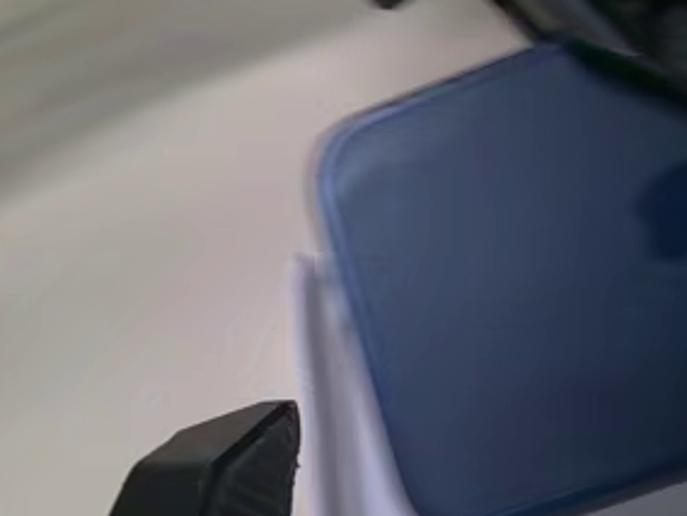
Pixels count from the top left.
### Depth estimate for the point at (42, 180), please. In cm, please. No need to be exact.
That's 27 centimeters.

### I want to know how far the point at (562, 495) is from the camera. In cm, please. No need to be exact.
Its depth is about 13 centimeters.

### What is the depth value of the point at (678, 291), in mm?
That's 129 millimeters.

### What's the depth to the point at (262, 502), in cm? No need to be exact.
8 centimeters.

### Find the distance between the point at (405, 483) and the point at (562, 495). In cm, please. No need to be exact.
Around 2 centimeters, point to point.

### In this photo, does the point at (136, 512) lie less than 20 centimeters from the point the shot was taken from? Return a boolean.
True

